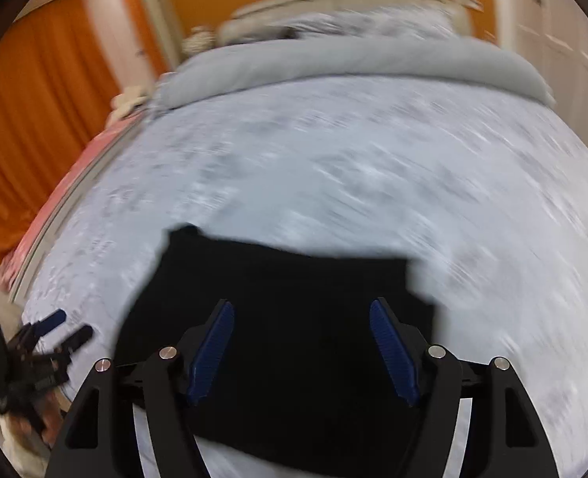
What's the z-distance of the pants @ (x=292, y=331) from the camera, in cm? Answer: 19.7 centimetres
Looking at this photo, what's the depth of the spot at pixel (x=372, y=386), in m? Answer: 0.157 metres
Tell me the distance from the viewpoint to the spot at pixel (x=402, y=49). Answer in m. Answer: 0.562 metres
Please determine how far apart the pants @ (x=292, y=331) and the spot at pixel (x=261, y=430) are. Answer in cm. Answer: 9.3 centimetres
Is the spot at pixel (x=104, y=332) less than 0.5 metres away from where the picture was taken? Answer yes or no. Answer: Yes
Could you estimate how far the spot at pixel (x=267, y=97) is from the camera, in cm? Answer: 68.2 centimetres
